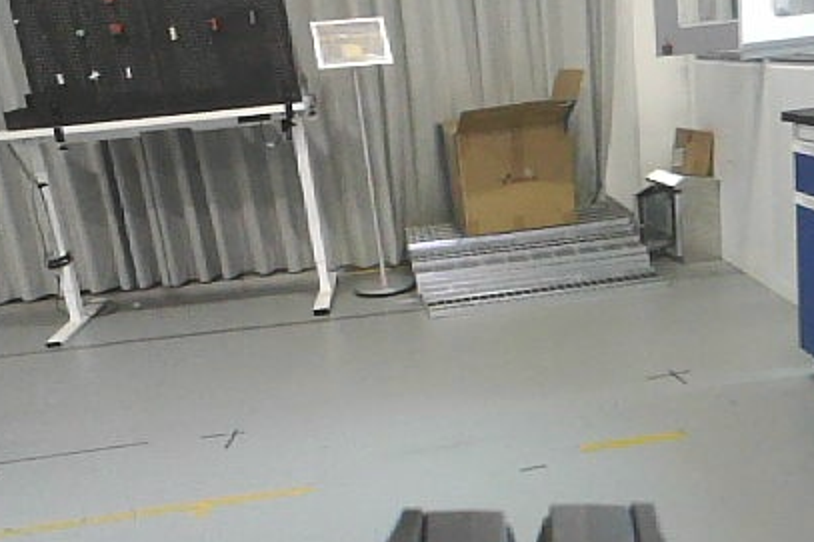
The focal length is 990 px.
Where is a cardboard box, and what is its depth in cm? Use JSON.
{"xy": [511, 153], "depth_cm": 416.6}
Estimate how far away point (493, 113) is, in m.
4.001
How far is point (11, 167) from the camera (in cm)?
444.8
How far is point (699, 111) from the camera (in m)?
4.470
